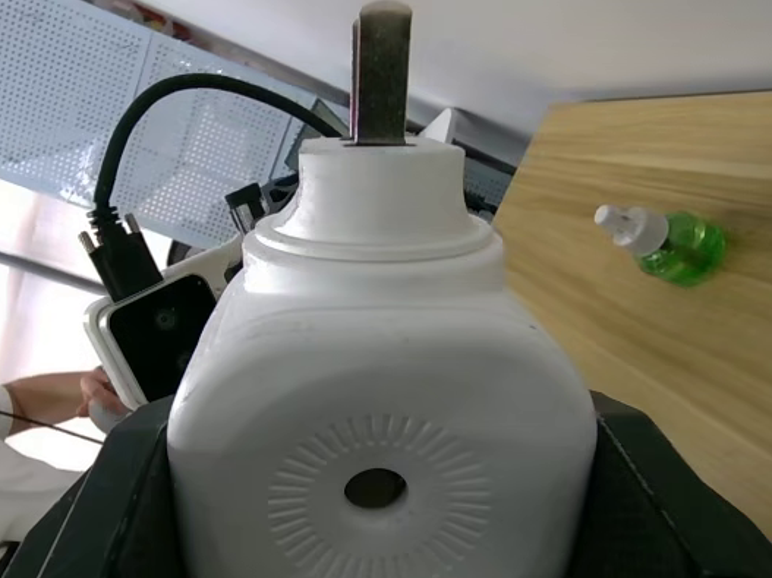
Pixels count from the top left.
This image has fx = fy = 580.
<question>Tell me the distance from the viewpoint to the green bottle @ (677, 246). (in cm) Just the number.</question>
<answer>36.5</answer>
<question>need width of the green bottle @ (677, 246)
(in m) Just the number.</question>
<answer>0.040</answer>
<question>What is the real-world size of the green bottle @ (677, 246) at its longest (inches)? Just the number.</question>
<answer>3.2</answer>
